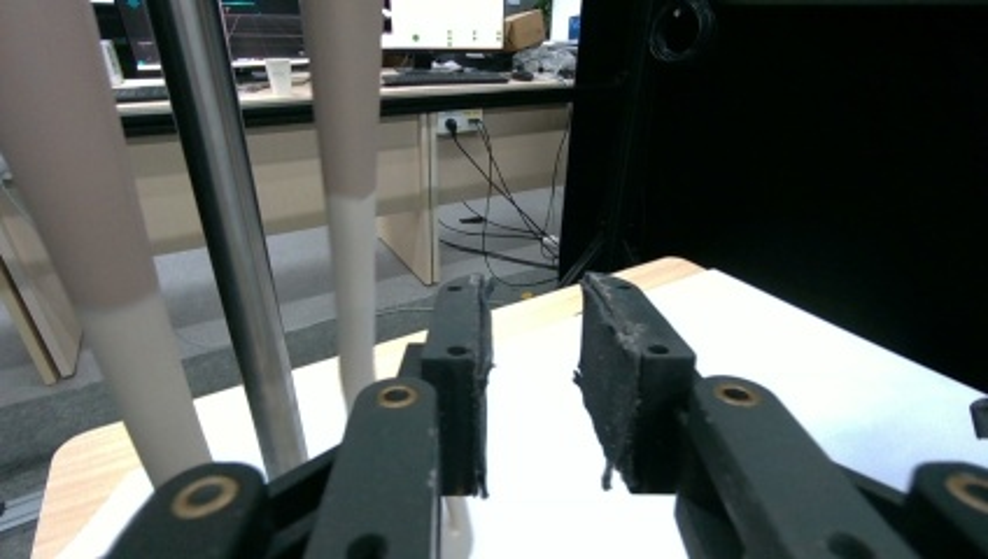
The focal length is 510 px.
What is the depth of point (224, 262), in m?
0.166
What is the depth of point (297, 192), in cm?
164.9
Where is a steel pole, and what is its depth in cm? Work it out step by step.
Location: (224, 234)
Endpoints: (206, 240), (262, 226)
Size in the image = √((262 - 206)² + (240 - 226)²) = 58 px
Actual size ≈ 1.8 cm
Depth = focal length × actual size / size in the image = 510 × 1.8 / 58 = 15.8 cm
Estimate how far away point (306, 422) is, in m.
0.451
